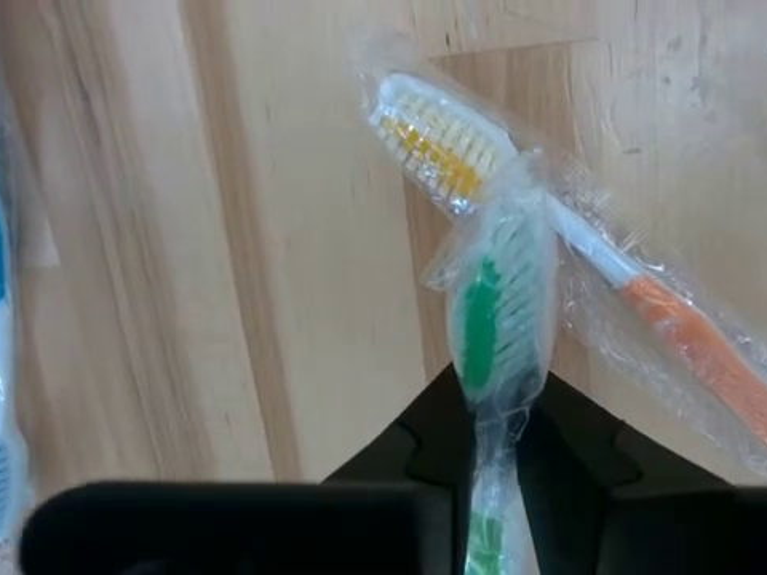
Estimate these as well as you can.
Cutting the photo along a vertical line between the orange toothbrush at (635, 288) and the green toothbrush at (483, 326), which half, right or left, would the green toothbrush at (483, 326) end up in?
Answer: Left.
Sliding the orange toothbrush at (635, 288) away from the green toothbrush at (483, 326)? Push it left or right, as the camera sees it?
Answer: Right.
